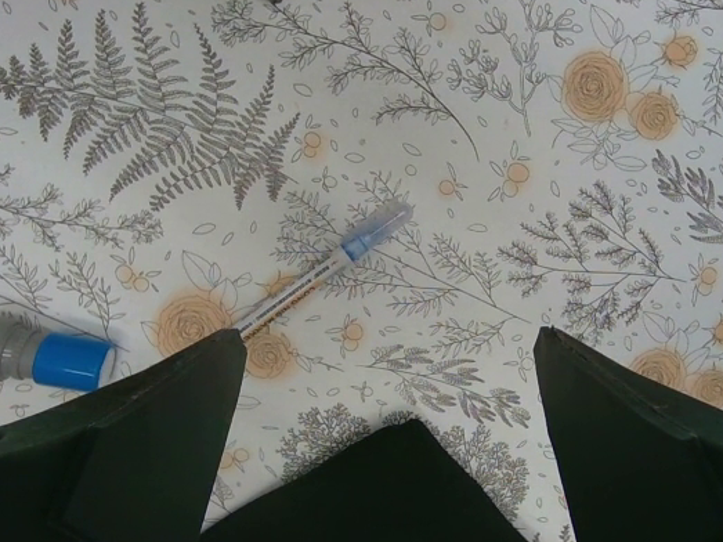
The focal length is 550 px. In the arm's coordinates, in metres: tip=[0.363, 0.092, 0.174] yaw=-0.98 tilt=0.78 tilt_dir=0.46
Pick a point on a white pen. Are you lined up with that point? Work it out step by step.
White pen: pixel (390, 216)
Where the gripper would land if it went straight down: (358, 274)
Offset right in the picture ≈ 0.017 m
Offset up in the picture ≈ 0.033 m
Picture right, in the arm's axes = (cos(yaw), sin(yaw)) = (cos(-0.98), sin(-0.98)) = (0.557, -0.830)
Picture up, in the arm's axes = (-sin(yaw), cos(yaw)) = (0.830, 0.557)
Move = offset right × picture right + offset up × picture up = 0.017 × (0.557, -0.830) + 0.033 × (0.830, 0.557) = (0.037, 0.004) m
Goal = tip + move = (0.363, 0.092) + (0.037, 0.004) = (0.400, 0.096) m
Distance to move = √(0.037² + 0.004²) = 0.037 m
Lined up (within 0.02 m)? 0.037 ≥ 0.02, so no
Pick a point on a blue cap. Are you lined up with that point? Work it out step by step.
Blue cap: pixel (71, 361)
Where the gripper would land if it went straight down: (358, 274)
Offset right in the picture ≈ -0.147 m
Offset up in the picture ≈ -0.039 m
Picture right, in the arm's axes = (cos(yaw), sin(yaw)) = (cos(-0.98), sin(-0.98)) = (0.557, -0.830)
Picture up, in the arm's axes = (-sin(yaw), cos(yaw)) = (0.830, 0.557)
Move = offset right × picture right + offset up × picture up = -0.147 × (0.557, -0.830) + (-0.039) × (0.830, 0.557) = (-0.114, 0.100) m
Goal = tip + move = (0.363, 0.092) + (-0.114, 0.100) = (0.249, 0.192) m
Distance to move = √((-0.114)² + 0.100²) = 0.152 m
Lined up (within 0.02 m)? 0.152 ≥ 0.02, so no
